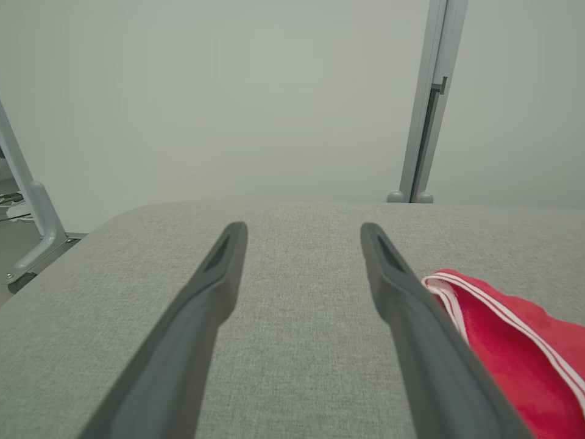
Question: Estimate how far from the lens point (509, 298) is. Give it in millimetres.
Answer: 199 millimetres

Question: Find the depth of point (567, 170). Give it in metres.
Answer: 0.633 metres

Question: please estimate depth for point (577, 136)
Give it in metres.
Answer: 0.592 metres

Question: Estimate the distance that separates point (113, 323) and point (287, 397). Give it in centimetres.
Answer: 16.0 centimetres

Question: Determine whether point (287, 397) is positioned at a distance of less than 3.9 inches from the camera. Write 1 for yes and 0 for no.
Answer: 0

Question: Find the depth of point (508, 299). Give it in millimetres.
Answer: 197 millimetres

